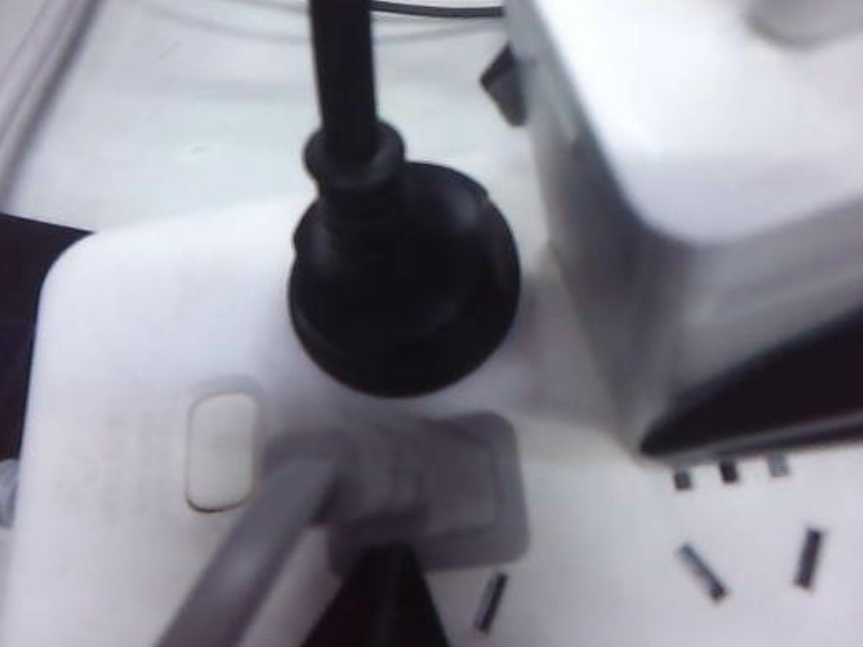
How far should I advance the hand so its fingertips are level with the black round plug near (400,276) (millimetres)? 22 millimetres
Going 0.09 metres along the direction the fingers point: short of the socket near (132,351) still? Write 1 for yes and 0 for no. 0
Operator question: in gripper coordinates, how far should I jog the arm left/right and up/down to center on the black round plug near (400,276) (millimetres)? 1 millimetre to the right, 27 millimetres up
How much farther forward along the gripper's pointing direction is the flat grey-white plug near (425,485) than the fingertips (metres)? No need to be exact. 0.01 metres
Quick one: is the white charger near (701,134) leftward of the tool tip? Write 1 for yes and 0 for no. 0
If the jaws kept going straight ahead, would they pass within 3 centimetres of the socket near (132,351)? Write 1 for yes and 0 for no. 0
